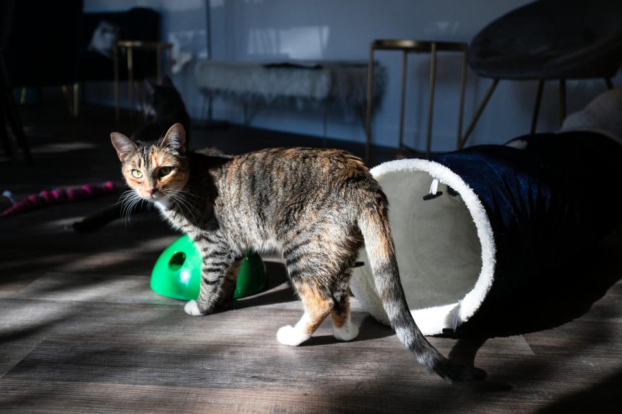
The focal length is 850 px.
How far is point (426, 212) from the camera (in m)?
1.296
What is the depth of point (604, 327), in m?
1.176
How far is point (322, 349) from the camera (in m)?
1.117
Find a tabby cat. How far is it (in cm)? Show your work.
Location: (284, 222)
Edge pixels: (113, 134), (484, 374)
Size in pixels = sqrt((484 - 113)^2 + (374 - 134)^2) = 442 px
Real size ≈ 58.0 cm
Distance from the camera = focal length * real size / size in pixels = 850 * 58.0 / 442 = 111.5 cm
